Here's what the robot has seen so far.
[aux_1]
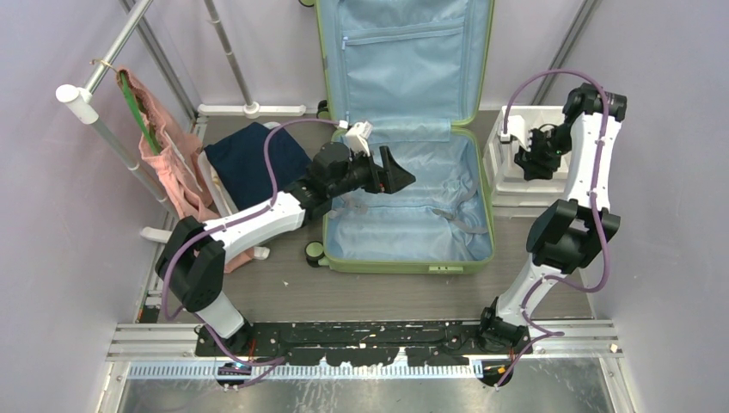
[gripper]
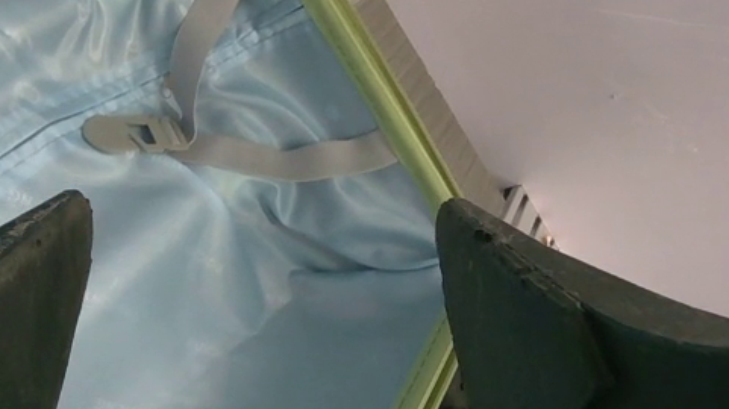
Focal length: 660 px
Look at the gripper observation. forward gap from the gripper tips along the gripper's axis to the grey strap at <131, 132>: 15.9 cm
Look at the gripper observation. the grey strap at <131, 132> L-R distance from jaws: 7.9 cm to the left
